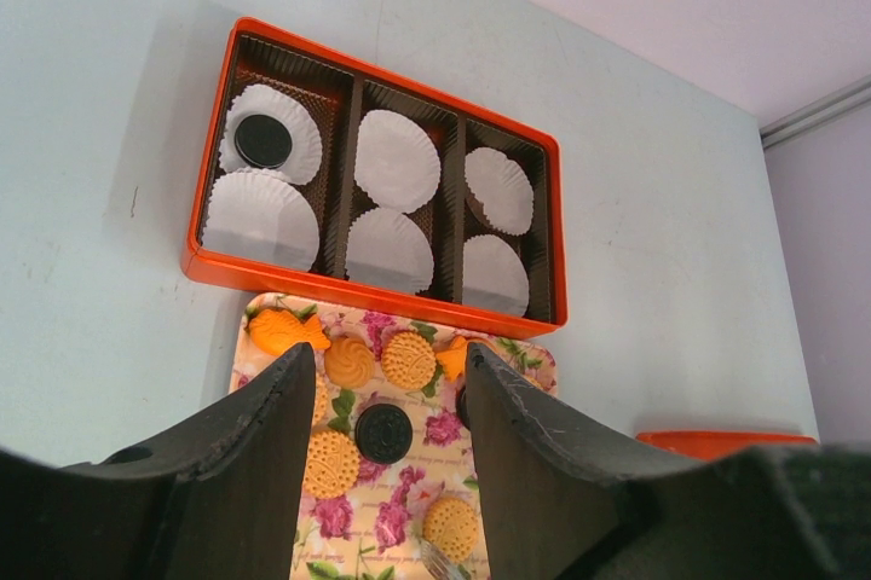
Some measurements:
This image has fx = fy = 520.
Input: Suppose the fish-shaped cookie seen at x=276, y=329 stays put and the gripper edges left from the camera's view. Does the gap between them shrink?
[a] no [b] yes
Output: [b] yes
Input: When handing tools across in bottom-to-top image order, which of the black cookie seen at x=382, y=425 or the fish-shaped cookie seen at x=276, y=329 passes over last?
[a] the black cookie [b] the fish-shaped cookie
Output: [b] the fish-shaped cookie
